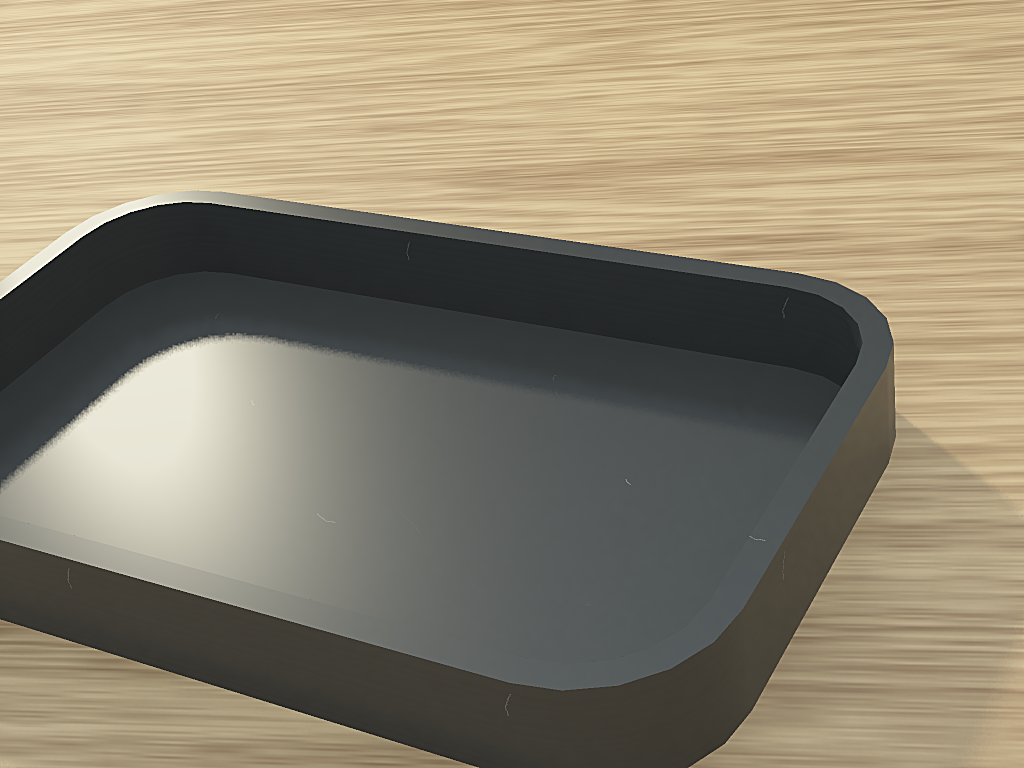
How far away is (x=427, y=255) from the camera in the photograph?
0.443 m

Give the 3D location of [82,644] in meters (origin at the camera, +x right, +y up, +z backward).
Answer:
(-0.091, -0.055, -0.365)

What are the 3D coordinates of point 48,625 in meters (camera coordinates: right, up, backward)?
(-0.099, -0.051, -0.367)

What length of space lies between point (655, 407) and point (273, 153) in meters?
0.202

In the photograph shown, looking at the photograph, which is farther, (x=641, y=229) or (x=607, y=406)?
(x=641, y=229)

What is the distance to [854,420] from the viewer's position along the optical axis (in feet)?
1.145

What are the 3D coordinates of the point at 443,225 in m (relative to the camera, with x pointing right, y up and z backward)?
(-0.018, 0.041, -0.442)

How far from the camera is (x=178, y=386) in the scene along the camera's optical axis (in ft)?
1.439

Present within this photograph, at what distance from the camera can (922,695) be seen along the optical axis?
0.319 m

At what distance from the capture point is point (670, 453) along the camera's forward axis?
38.6cm

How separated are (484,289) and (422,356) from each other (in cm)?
2.4

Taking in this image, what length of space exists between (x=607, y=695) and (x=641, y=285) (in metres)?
0.141

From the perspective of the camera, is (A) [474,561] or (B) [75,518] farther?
(B) [75,518]

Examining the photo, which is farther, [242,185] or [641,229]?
[242,185]

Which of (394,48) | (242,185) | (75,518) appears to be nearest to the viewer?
(75,518)

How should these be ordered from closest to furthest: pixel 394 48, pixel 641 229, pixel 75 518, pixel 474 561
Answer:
pixel 474 561, pixel 75 518, pixel 641 229, pixel 394 48

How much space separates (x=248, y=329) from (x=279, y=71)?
177 millimetres

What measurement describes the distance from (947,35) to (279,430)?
0.268 m

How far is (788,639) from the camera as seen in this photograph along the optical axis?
33.4 cm

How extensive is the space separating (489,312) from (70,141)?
20.9cm

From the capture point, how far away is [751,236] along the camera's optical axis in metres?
0.465

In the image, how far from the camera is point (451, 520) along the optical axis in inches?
14.85

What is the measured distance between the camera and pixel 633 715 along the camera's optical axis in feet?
0.988
